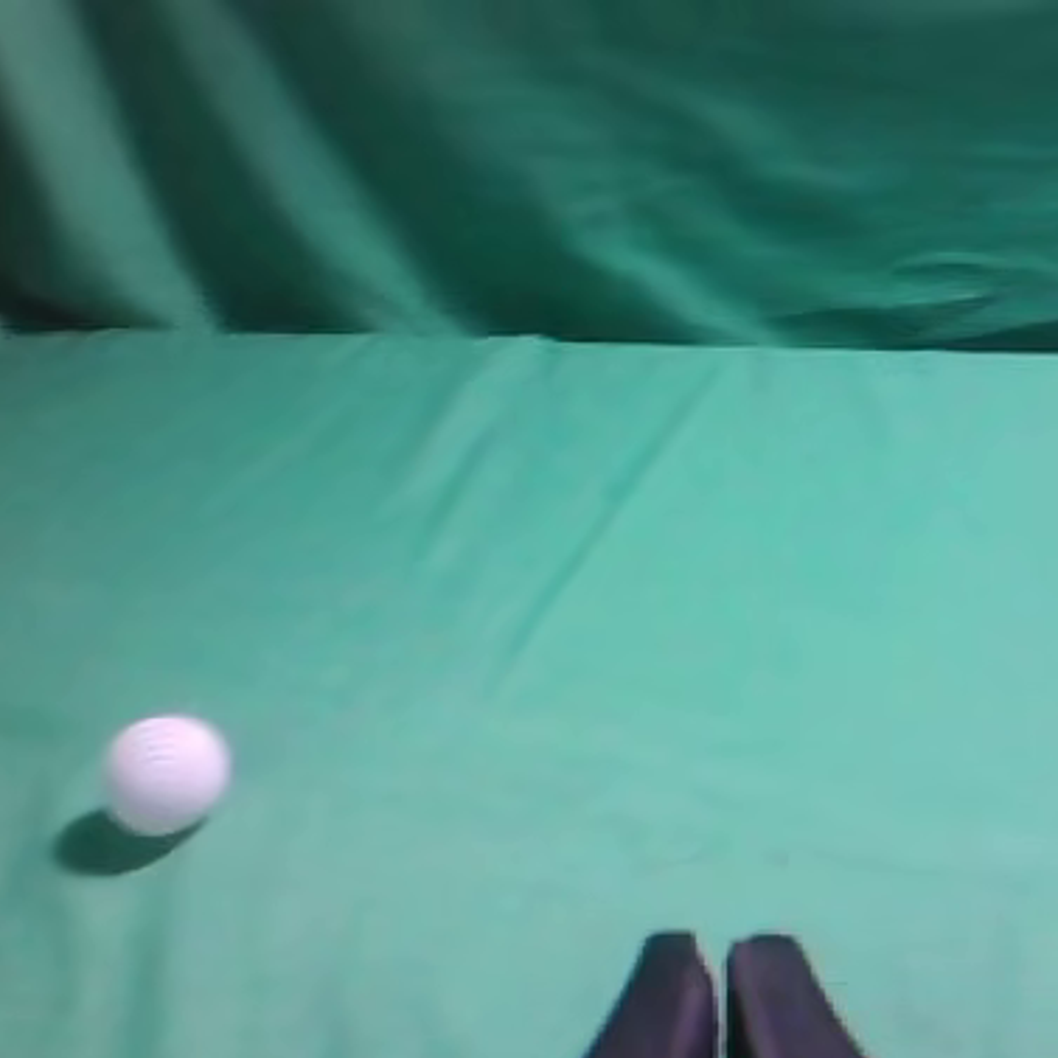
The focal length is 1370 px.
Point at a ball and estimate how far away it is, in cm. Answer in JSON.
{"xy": [166, 759], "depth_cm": 46.3}
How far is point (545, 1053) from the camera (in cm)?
38.5
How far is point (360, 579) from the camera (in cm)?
60.4
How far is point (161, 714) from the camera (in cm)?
54.5
